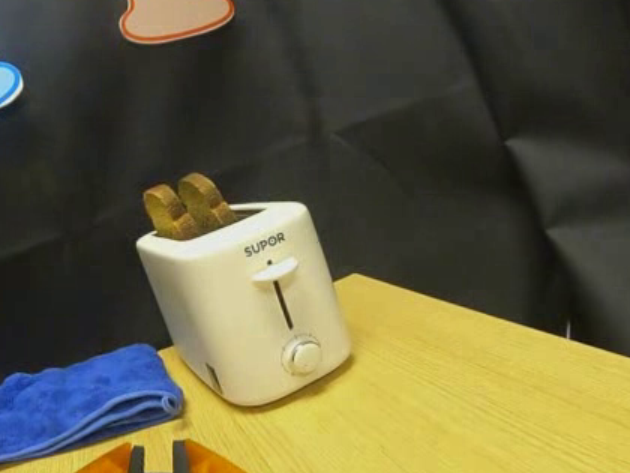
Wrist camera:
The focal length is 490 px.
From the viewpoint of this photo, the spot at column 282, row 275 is 365 mm away.
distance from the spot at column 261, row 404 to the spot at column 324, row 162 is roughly 417 mm
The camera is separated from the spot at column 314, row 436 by 326 mm.
